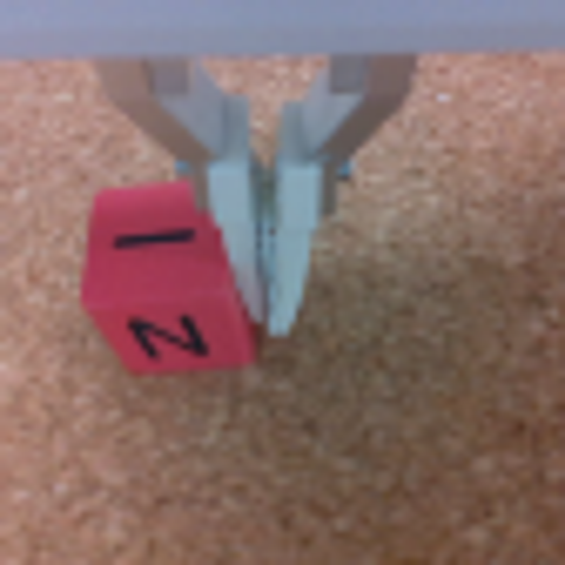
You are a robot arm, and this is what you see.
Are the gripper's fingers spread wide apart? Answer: No, the fingers are nearly closed together.
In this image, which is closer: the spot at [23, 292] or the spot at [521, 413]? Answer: spot at [521, 413]
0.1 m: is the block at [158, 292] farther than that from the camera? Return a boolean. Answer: true
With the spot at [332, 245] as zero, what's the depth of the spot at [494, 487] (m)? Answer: -0.041
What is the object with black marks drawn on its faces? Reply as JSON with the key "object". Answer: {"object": "block"}
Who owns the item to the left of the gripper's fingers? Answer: Can't tell from the photo.
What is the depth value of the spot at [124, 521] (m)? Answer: 0.167
